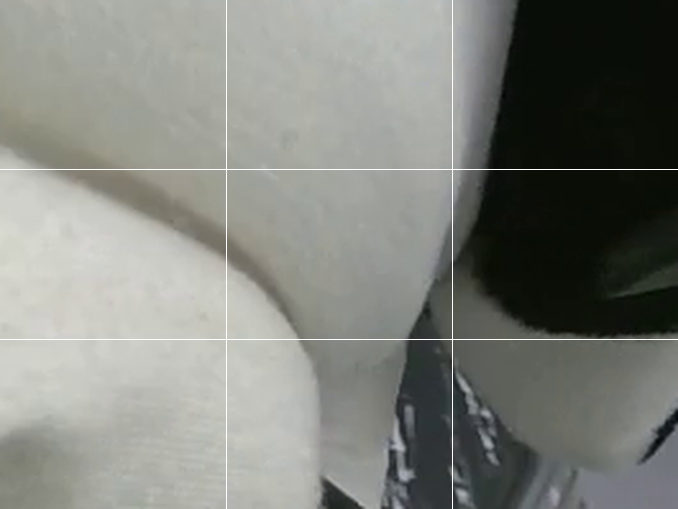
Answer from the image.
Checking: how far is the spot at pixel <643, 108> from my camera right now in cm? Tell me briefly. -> The spot at pixel <643, 108> sits 10.4 cm from the camera.
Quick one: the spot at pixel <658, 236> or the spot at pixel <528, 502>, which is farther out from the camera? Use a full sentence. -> In terms of distance to the camera, between the spot at pixel <528, 502> and the spot at pixel <658, 236> the larger belongs to the spot at pixel <528, 502>.
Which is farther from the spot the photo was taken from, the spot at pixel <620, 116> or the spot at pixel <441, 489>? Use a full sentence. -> In terms of distance to the camera, between the spot at pixel <620, 116> and the spot at pixel <441, 489> the larger belongs to the spot at pixel <441, 489>.
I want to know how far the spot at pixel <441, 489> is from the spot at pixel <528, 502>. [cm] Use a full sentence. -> The real-world distance between the spot at pixel <441, 489> and the spot at pixel <528, 502> is approximately 16.7 cm.
